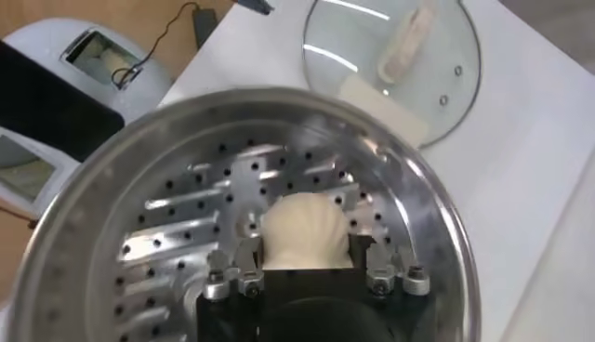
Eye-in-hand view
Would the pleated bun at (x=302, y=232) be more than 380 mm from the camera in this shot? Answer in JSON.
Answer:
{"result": false}
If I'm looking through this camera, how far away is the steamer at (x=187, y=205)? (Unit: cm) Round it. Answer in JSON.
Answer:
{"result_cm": 26}
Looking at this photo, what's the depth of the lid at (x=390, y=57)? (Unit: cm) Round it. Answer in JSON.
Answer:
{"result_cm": 41}
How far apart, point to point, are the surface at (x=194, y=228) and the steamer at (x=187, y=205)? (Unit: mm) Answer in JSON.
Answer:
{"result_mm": 20}
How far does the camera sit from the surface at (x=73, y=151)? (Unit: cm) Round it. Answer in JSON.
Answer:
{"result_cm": 83}
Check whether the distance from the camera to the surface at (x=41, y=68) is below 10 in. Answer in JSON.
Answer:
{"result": false}
